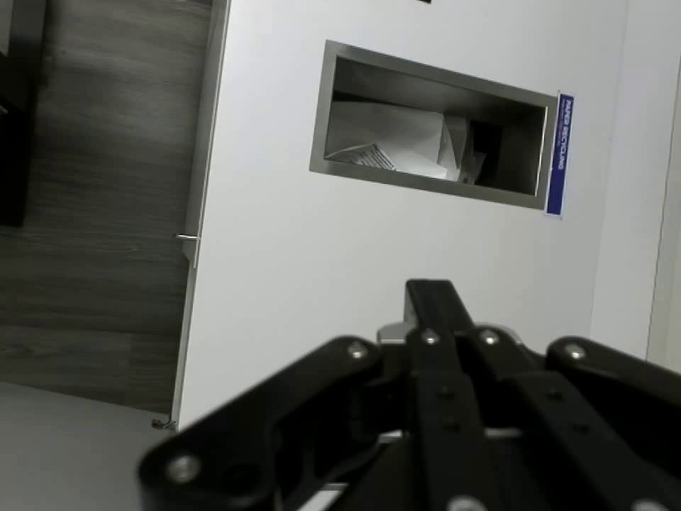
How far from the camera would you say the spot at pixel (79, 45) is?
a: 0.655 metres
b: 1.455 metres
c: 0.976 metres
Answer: b
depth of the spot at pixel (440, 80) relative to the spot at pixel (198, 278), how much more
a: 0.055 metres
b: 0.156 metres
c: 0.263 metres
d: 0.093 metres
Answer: d
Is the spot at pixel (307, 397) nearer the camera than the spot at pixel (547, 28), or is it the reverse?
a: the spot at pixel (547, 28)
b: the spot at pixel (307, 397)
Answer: b
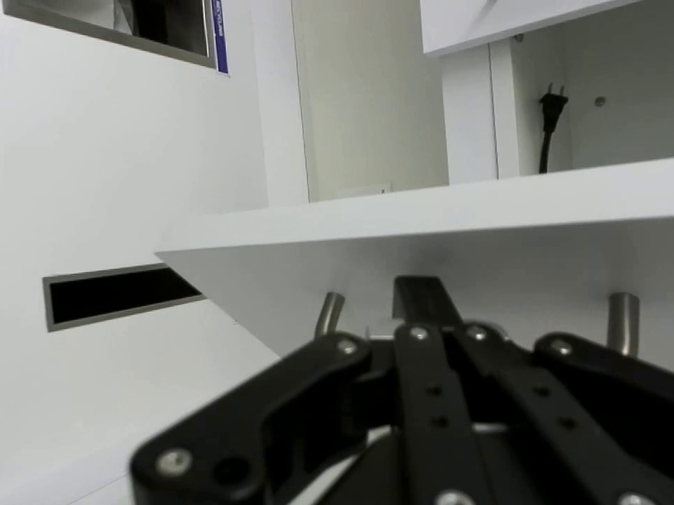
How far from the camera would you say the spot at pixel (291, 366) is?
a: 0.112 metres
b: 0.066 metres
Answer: a
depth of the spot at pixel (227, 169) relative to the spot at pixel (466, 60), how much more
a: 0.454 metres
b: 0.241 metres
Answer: a
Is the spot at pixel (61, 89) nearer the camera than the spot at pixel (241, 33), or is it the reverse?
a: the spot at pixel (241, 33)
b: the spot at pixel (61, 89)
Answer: b
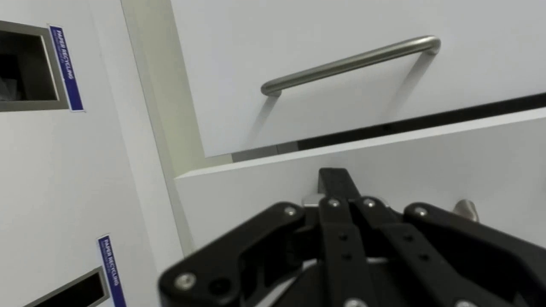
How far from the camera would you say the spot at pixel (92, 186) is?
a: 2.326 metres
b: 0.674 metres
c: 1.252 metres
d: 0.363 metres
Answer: b
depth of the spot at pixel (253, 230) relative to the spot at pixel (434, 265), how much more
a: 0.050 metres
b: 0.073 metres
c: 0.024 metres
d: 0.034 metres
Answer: c
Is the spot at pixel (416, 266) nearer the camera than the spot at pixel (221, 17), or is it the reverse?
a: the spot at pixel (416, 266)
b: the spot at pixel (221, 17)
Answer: a
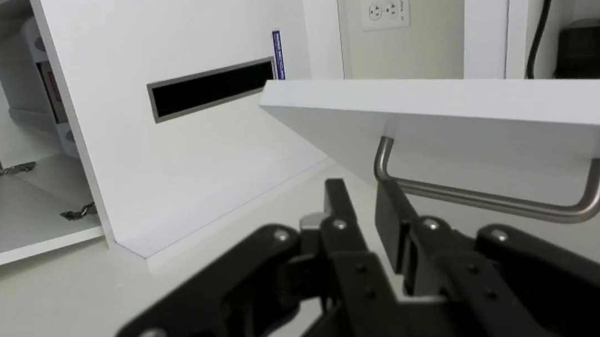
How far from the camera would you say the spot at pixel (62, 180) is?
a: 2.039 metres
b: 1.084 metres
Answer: b
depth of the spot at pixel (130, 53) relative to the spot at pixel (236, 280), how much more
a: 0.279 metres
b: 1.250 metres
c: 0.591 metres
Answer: c
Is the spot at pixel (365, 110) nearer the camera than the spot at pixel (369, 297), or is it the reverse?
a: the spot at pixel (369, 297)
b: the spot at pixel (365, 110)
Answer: a
